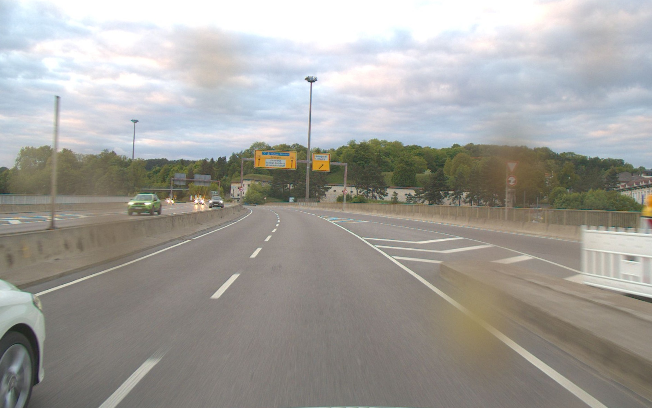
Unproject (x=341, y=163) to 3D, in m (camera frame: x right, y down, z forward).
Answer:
(2.12, -5.34, 78.21)

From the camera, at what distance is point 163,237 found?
20391 mm

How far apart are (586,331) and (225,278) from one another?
7.19m

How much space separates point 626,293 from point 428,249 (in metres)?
10.0

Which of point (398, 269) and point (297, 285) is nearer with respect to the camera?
point (297, 285)

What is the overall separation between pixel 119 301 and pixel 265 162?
68.9 m

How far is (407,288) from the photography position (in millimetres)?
9962

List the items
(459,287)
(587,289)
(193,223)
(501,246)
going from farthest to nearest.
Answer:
(193,223) > (501,246) > (459,287) > (587,289)

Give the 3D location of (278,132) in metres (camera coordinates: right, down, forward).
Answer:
(-6.60, -9.41, 76.76)

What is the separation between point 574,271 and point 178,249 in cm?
1122

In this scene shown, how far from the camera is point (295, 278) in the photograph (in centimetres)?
1115

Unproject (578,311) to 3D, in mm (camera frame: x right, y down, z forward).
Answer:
(2876, 1167, 6338)

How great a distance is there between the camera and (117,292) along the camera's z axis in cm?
931

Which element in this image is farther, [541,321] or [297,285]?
[297,285]

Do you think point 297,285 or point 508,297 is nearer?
point 508,297

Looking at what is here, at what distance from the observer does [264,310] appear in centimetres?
795

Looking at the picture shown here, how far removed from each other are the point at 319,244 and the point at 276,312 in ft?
38.1

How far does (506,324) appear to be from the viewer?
7.08 metres

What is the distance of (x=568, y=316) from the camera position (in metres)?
6.12

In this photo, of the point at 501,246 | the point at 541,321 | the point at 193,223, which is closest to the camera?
the point at 541,321

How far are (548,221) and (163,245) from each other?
892 inches

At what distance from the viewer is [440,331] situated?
21.9 ft

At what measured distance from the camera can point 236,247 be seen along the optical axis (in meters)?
18.0
